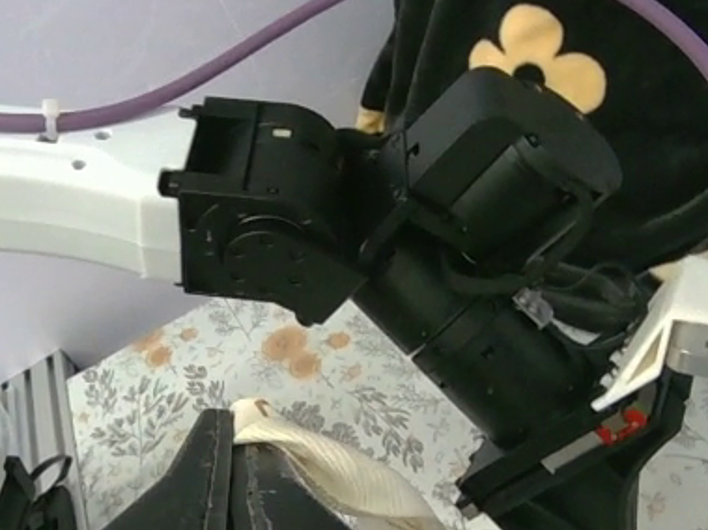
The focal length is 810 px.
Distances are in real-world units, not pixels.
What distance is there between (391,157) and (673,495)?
330 mm

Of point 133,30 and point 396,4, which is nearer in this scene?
point 133,30

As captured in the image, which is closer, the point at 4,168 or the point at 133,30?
the point at 4,168

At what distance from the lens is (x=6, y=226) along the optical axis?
12.57 inches

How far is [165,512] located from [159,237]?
0.770ft

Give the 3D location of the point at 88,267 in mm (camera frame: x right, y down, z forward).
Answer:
(-283, 2, 834)

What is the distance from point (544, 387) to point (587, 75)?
333 millimetres

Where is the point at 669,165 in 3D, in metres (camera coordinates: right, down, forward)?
(0.219, -0.069, 0.614)

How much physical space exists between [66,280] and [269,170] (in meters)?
0.590

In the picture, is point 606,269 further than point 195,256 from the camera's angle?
Yes

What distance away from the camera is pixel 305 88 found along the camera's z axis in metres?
0.824

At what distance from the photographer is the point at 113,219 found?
312 mm

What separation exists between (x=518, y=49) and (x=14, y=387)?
0.615m

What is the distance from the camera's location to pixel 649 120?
60.6 cm

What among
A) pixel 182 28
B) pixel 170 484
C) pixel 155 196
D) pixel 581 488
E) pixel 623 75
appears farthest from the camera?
pixel 182 28

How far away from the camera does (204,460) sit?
110 mm

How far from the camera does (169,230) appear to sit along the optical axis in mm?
312

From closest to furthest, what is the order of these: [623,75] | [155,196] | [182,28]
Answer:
[155,196]
[623,75]
[182,28]

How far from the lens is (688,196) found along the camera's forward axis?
24.30 inches

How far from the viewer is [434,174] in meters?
0.314

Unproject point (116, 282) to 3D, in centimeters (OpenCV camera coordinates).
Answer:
(-25.9, 1.9, 85.5)

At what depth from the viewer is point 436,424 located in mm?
634

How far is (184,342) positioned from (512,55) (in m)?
0.411
